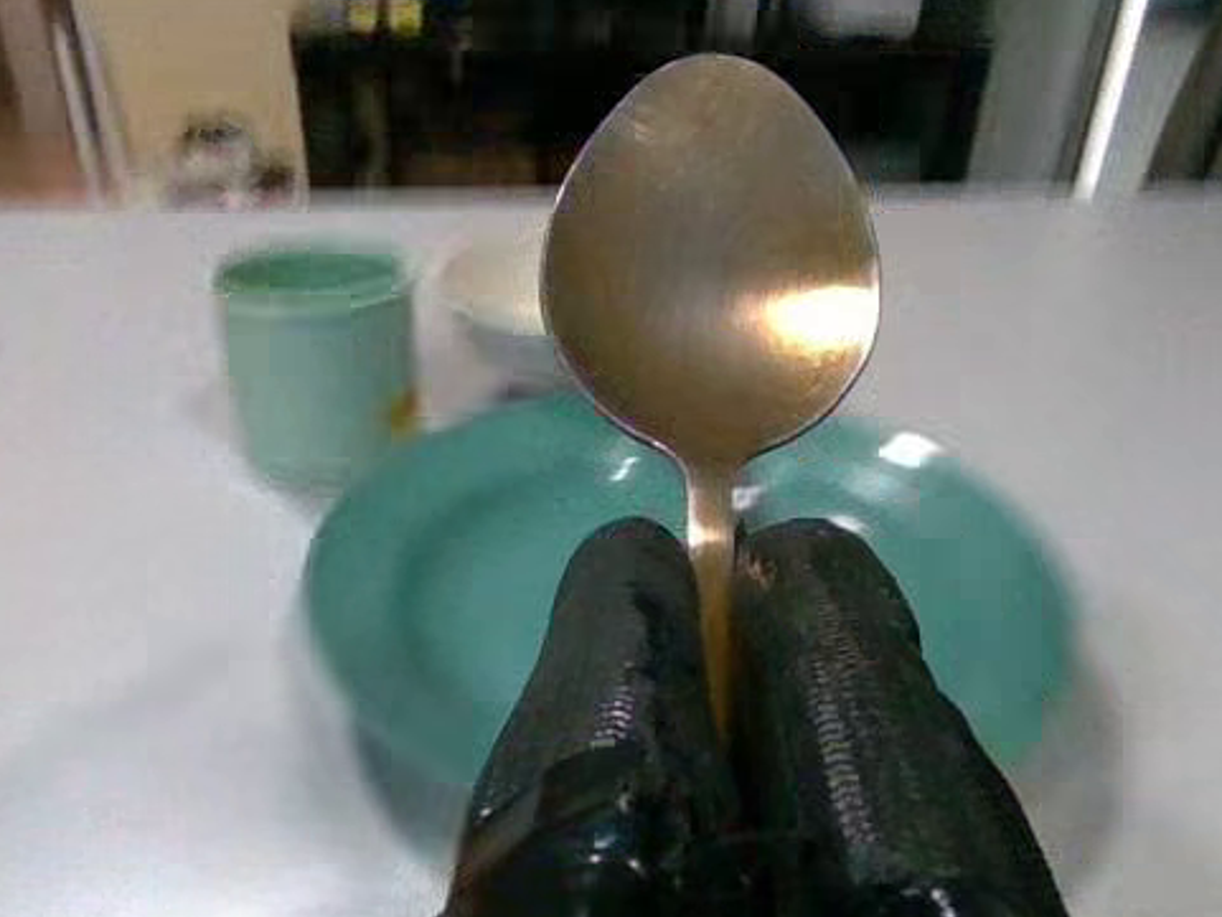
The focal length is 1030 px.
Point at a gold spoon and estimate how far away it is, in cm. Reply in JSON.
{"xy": [712, 283], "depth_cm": 12.2}
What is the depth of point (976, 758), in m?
0.067
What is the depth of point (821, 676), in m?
0.072
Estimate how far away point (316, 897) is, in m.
0.243
